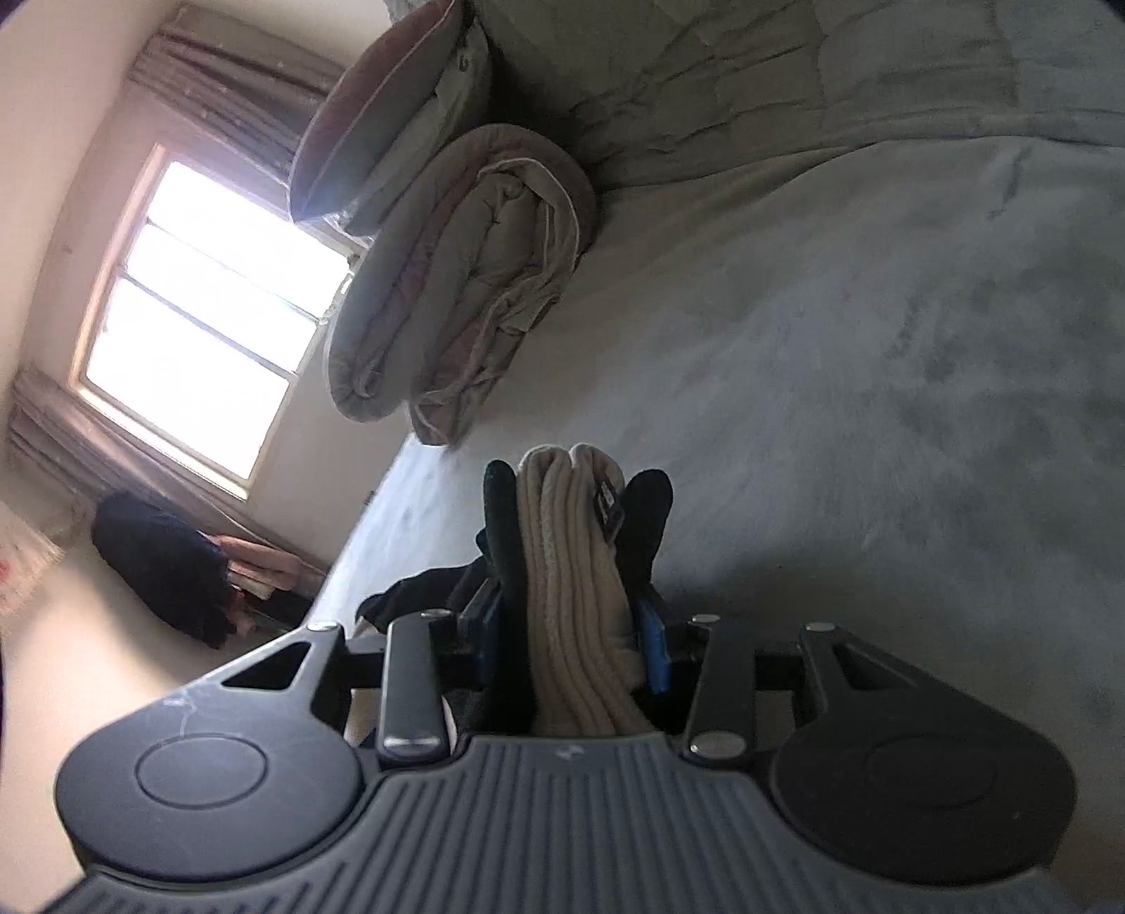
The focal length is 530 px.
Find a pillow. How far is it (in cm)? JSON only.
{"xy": [392, 81], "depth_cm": 54.7}
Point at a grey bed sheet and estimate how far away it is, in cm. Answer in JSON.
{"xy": [865, 356], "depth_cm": 17.0}
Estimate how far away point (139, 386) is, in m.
2.004
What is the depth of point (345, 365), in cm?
71.4
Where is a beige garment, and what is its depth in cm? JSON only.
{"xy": [588, 668], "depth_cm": 10.8}
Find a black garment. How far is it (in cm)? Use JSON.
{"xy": [162, 557], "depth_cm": 186.3}
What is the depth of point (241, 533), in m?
2.219
